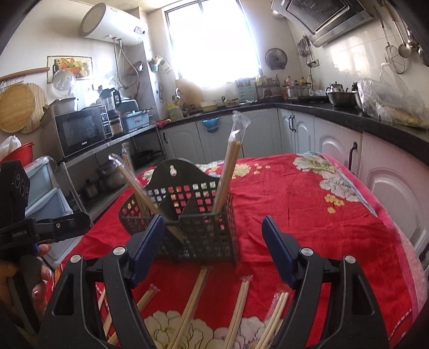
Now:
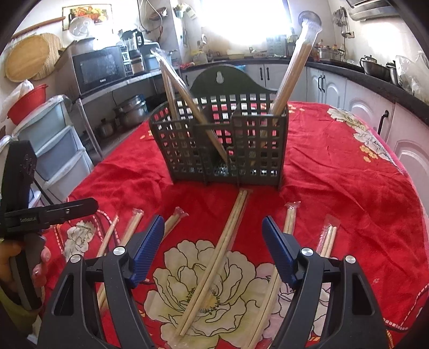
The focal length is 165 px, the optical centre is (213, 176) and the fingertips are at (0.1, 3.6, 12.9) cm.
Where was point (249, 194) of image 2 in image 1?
[209, 272]
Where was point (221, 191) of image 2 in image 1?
[186, 269]
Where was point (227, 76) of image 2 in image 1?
[179, 169]
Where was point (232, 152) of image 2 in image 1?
[189, 240]
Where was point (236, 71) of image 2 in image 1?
[186, 164]
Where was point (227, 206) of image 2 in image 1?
[190, 283]
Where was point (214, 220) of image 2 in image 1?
[180, 294]
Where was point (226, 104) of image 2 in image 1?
[182, 193]
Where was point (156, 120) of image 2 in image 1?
[125, 214]
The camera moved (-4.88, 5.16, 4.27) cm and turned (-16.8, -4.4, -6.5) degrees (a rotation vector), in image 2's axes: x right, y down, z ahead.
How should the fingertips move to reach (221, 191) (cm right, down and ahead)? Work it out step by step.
Same point in image 1: (186, 269)
Lens distortion: too large to triangulate
Depth ≈ 23.1 cm
Right of the camera = (x - centre x) · depth / focal length = (221 - 213) · 23.1 / 165 = 1.1 cm
Down from the camera = (y - centre y) · depth / focal length = (191 - 176) · 23.1 / 165 = 2.1 cm
From the fingertips = (right, down, depth) - fingertips = (1.1, 2.1, 23.1) - (0.1, 3.6, 12.9) = (1.0, -1.5, 10.2) cm
If I closed now, would that point be between the fingertips? no
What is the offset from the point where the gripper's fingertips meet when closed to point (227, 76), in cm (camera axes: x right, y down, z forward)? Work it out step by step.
Same point in image 1: (179, 169)
Lens distortion: too large to triangulate
Depth ≈ 20.4 cm
Right of the camera ≈ 2.0 cm
Down from the camera ≈ -14.2 cm
From the fingertips = (right, down, depth) - fingertips = (2.0, -14.2, 20.4) - (0.1, 3.6, 12.9) = (1.9, -17.8, 7.5) cm
If I closed now, would that point be between the fingertips? no
